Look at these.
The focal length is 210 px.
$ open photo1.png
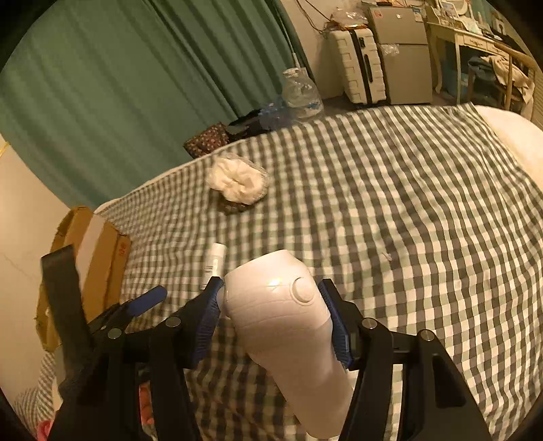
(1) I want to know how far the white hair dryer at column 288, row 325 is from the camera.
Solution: Approx. 8.0 centimeters.
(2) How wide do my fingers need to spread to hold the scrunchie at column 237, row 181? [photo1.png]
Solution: Approx. 6.2 centimeters.
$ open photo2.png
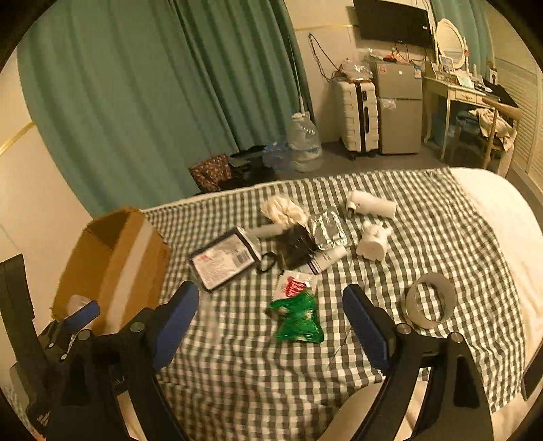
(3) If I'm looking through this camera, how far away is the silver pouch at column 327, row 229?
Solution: Approx. 36.1 centimeters.
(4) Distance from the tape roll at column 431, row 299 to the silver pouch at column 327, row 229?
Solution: Approx. 21.6 centimeters.
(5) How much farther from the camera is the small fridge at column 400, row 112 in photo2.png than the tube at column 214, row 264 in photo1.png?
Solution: 90.1 centimeters.
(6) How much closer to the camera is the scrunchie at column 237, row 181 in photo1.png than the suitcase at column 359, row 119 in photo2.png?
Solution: 98.5 centimeters.
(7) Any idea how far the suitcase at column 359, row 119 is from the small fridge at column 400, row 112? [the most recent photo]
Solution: Approx. 33.7 centimeters.
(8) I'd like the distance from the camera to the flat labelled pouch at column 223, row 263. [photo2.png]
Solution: Approx. 34.7 centimeters.
